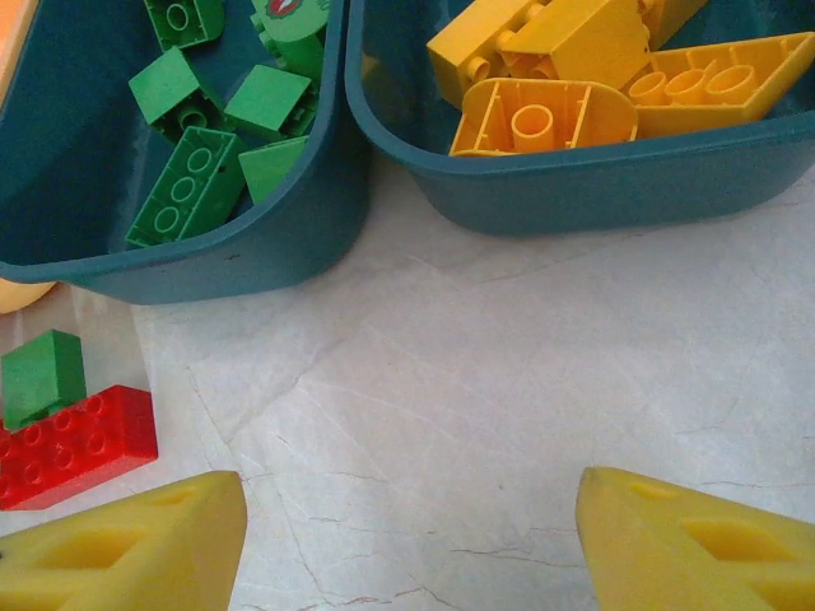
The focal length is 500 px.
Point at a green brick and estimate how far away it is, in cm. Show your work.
Pixel: (273, 105)
Edges: (261, 136), (284, 72)
Size in pixels = √((284 − 261)² + (136 − 72)²) = 68 px
Real size ≈ 3.4 cm
Depth = focal length × real size / size in pixels = 500 × 3.4 / 68 = 25.0 cm
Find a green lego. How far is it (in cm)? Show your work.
Pixel: (194, 196)
Edges: (160, 177), (227, 214)
Size in pixels = √((227 − 160)² + (214 − 177)²) = 77 px
Real size ≈ 3.7 cm
Depth = focal length × real size / size in pixels = 500 × 3.7 / 77 = 24.0 cm
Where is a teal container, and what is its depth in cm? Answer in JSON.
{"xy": [678, 178], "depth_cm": 14.0}
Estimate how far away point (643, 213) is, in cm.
16.5
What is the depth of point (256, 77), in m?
0.248
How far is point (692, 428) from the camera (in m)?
0.159
